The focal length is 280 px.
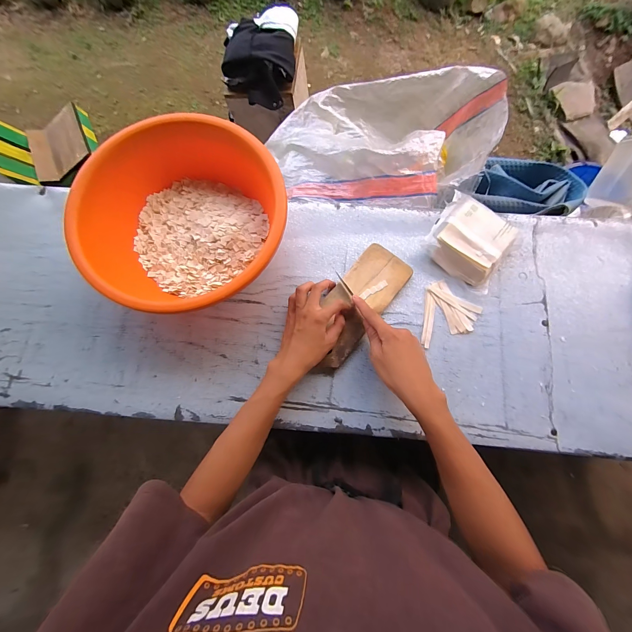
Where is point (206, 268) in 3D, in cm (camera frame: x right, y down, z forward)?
(-18.8, -8.2, 48.2)

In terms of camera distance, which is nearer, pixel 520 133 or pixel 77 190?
pixel 77 190

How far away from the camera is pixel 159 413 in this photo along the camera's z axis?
0.458 m

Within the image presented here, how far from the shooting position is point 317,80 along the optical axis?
6.067ft

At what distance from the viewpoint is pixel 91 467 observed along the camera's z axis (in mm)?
1190

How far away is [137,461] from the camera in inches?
47.43

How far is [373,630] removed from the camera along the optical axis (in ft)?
0.615

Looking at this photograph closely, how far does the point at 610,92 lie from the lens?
1.507 meters

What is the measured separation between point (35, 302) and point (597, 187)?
1305 millimetres

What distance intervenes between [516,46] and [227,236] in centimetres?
225.3

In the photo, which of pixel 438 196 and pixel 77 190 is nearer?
pixel 77 190

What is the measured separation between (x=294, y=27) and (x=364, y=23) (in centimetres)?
122.3

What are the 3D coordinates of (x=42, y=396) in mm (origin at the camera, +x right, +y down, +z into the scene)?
(-458, 135, 471)

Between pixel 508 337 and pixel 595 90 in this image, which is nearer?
pixel 508 337

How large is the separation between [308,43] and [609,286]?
2.252m

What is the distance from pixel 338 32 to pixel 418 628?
263.5 cm

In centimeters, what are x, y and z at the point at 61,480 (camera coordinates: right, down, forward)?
(-106.0, 68.8, 117.2)

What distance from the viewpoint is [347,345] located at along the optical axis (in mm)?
459

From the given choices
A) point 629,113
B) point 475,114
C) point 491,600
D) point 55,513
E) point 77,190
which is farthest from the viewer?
point 629,113

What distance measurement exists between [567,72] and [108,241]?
2214 millimetres

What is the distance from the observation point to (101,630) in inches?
7.76

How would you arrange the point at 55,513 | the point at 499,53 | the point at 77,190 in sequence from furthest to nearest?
the point at 499,53, the point at 55,513, the point at 77,190

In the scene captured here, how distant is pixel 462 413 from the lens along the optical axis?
1.457ft
